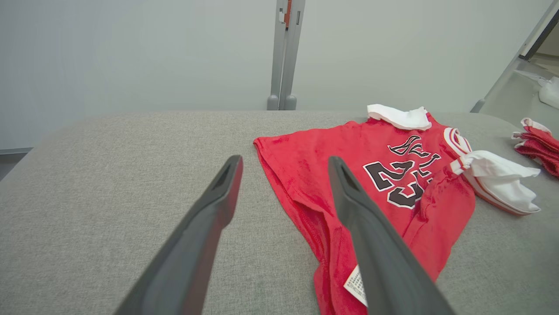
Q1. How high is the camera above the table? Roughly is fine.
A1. about 23cm

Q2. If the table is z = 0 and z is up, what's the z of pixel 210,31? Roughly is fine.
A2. about 6cm

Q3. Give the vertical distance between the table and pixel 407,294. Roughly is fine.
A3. about 17cm

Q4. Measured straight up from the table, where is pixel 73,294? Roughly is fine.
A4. about 0cm

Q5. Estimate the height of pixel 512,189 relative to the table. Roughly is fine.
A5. about 4cm

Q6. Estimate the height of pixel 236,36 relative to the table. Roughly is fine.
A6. about 5cm

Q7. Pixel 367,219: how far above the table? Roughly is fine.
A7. about 17cm

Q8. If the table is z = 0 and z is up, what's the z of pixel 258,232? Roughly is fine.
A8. about 0cm

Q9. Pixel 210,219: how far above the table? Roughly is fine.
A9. about 16cm

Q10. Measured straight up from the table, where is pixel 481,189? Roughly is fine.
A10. about 2cm

